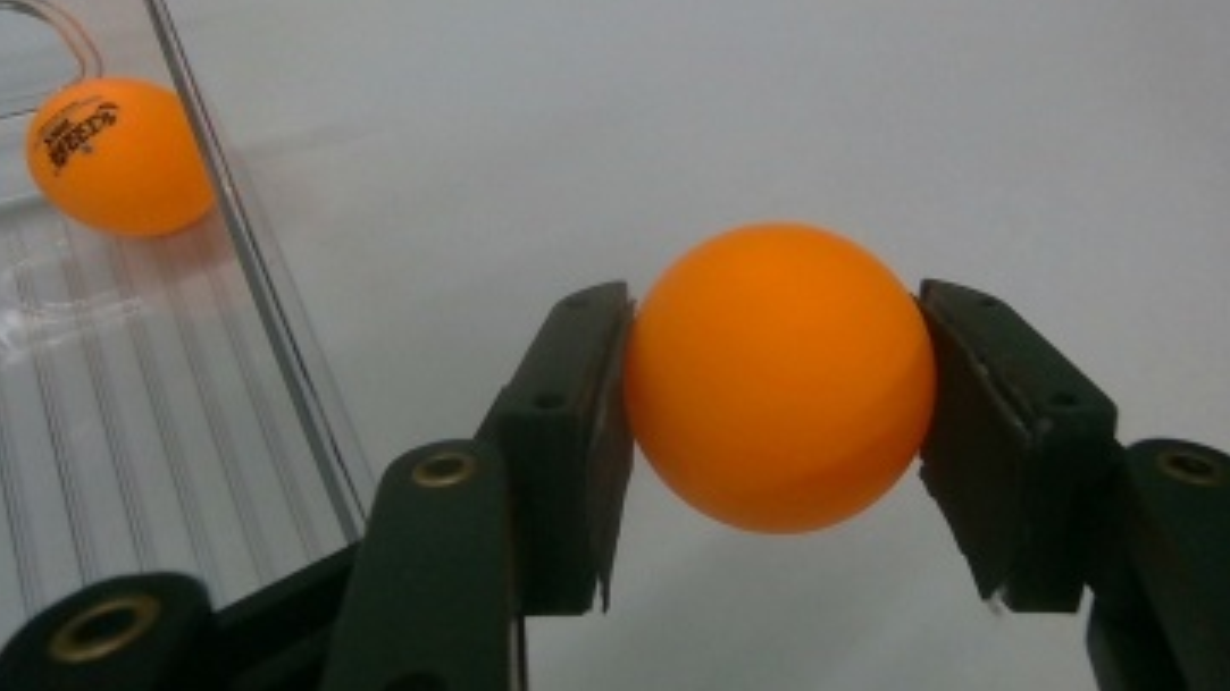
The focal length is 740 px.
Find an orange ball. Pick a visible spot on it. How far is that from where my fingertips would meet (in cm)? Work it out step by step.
Where the fingertips would meet: pixel (765, 345), depth ≈ 11.4 cm
Orange ball: pixel (117, 168), depth ≈ 17.5 cm
Forward = object depth - fingertip depth = 17.5 - 11.4 = 6.1 cm
Right of the fingertips ≈ -14.9 cm
Down from the fingertips ≈ -3.8 cm
Total distance = sqrt(forward^2 + right^2 + down^2) = sqrt(6.1^2 + (-14.9)^2 + (-3.8)^2) = 16.5 cm
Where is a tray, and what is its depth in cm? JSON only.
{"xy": [172, 461], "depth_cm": 17.5}
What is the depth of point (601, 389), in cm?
8.0
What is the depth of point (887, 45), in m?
0.30
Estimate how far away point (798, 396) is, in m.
0.07
